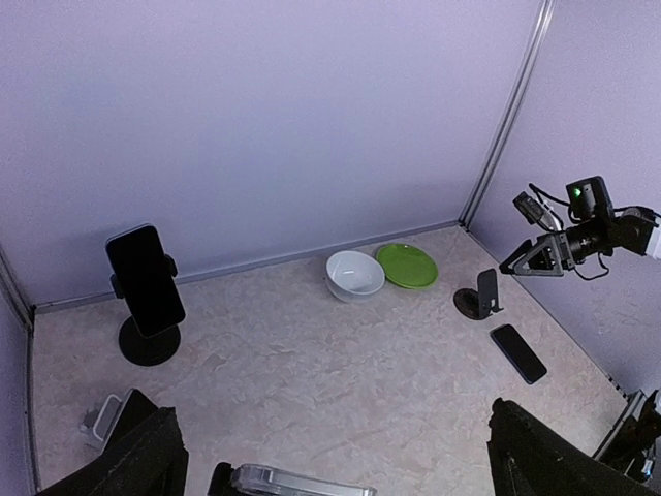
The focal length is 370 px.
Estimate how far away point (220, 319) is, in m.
0.640
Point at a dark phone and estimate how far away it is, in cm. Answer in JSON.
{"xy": [136, 255], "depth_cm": 40.6}
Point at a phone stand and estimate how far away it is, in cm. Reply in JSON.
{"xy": [476, 305], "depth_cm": 77.2}
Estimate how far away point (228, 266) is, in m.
0.761
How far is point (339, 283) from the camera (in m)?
0.738
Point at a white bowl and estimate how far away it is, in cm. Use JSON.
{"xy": [354, 276], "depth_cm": 75.5}
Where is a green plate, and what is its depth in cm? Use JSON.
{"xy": [409, 268], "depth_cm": 84.1}
